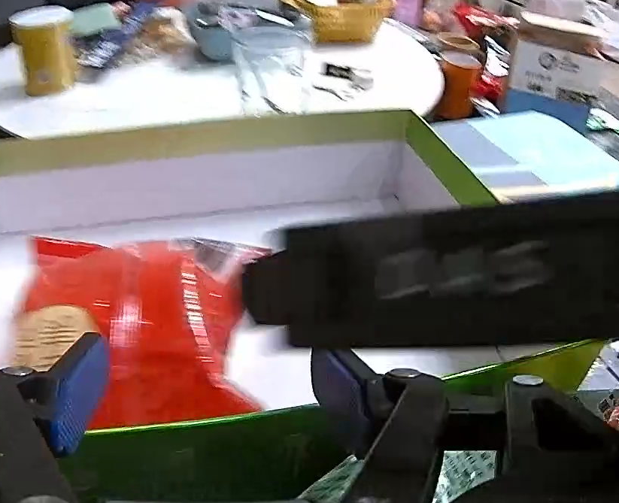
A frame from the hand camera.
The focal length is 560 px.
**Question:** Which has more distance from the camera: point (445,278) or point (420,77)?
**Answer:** That would be point (420,77).

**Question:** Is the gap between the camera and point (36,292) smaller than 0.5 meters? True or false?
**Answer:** True

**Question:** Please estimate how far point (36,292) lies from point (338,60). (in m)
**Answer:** The distance is about 0.706 meters.

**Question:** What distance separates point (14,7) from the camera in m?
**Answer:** Approximately 1.739 meters.

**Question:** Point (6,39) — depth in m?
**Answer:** 1.770 meters, roughly.

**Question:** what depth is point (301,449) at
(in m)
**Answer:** The depth is 0.179 meters.

